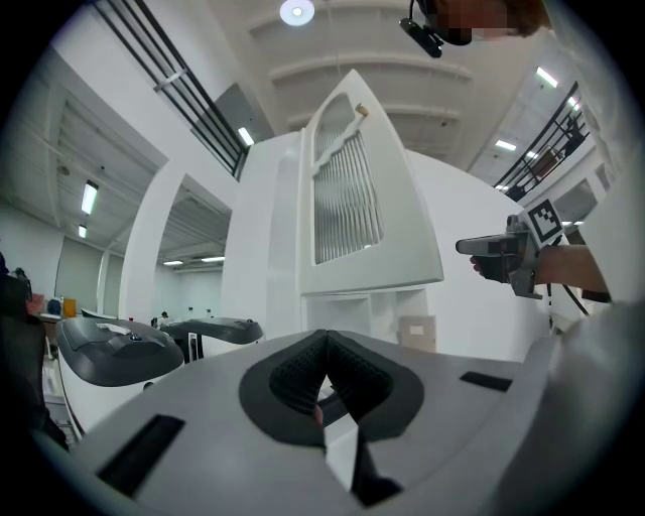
[request] 100 in: is the spot at pixel column 242, row 213 farther than that from the camera? Yes or no?
[reply] no
[request] Depth check: is the spot at pixel column 435, row 248 in front of the spot at pixel column 197, row 301 from the camera's point of view? Yes or no?
[reply] yes
[request] Given the spot at pixel column 461, row 192 and the spot at pixel column 352, row 176, return the one farther from the camera.
[reply] the spot at pixel column 461, row 192
